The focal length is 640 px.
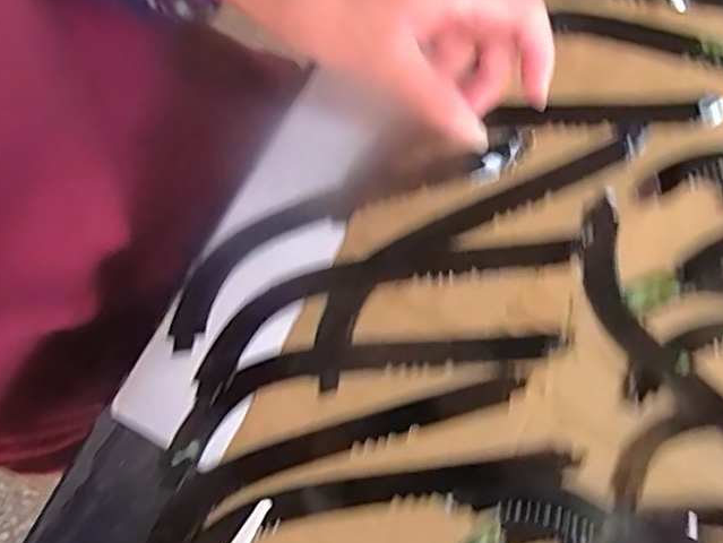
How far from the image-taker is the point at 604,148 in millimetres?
342

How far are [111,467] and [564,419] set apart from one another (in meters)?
0.23

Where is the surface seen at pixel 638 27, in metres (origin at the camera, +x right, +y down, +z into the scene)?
(0.154, -0.135, 0.350)

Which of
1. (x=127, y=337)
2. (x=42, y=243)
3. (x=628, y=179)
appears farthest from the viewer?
(x=127, y=337)

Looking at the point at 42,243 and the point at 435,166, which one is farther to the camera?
the point at 435,166

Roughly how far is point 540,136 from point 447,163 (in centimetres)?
5.4

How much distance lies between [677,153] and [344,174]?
17.9cm

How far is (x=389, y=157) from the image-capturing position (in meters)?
0.35

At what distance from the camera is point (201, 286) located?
349mm

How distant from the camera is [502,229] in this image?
334mm

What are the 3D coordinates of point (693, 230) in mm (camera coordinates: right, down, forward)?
(175, -22, 330)

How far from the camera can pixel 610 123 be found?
344 millimetres

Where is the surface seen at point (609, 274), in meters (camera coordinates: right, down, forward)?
(0.129, 0.001, 0.326)

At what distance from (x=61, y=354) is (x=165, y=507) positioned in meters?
0.10

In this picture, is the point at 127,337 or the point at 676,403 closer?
the point at 676,403

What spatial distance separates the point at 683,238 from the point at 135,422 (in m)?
0.30

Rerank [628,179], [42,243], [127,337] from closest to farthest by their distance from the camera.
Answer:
[42,243], [628,179], [127,337]

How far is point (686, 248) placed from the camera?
1.076 ft

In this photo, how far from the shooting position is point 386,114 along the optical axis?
13.74 inches

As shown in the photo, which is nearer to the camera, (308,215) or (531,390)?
(531,390)

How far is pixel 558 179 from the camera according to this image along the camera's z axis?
0.34 meters

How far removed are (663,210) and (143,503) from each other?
1.009 feet

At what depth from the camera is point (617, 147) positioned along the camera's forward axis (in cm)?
34.1
